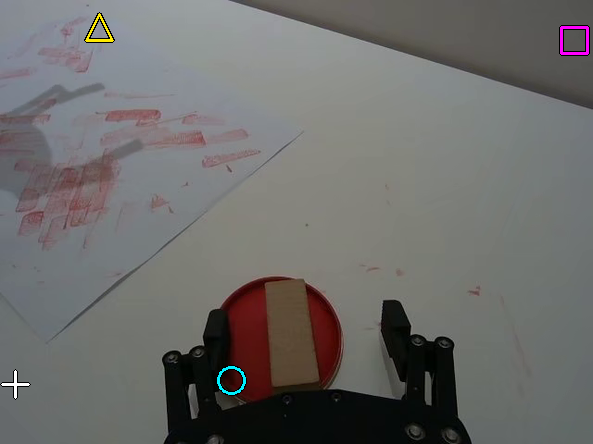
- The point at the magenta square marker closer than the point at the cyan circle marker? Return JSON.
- {"estimate": false}
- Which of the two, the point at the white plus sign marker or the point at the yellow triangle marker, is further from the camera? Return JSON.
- {"estimate": "point at the yellow triangle marker"}
